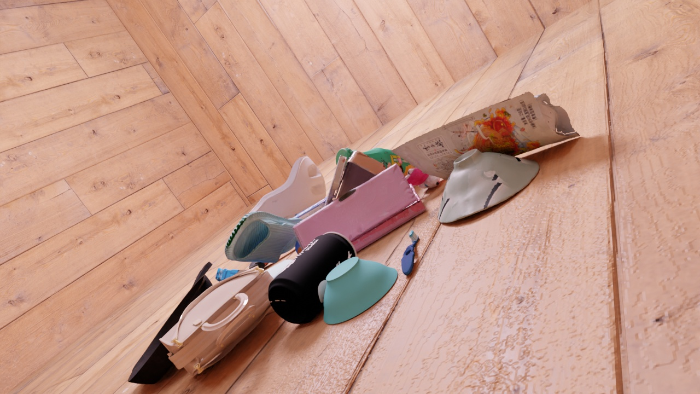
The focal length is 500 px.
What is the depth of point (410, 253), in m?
0.700
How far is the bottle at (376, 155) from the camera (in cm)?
107.0
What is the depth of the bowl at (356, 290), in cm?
69.1
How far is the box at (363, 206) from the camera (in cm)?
90.8
